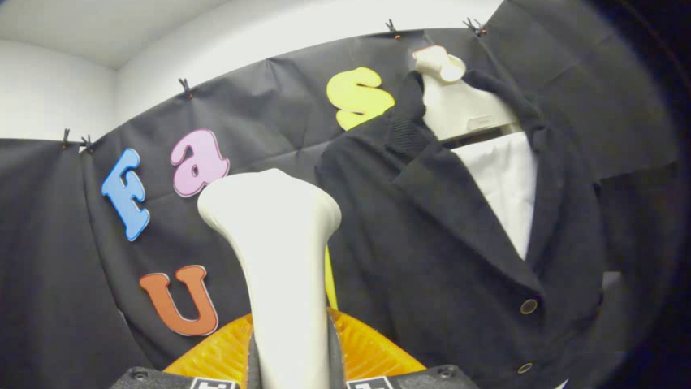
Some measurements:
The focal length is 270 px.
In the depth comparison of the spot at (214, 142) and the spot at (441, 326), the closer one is the spot at (441, 326).
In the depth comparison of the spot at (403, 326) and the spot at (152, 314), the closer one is the spot at (403, 326).
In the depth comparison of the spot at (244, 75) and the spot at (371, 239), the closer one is the spot at (371, 239).
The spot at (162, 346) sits 639 mm from the camera.
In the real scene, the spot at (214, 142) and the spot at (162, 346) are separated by 864 mm, point to point.
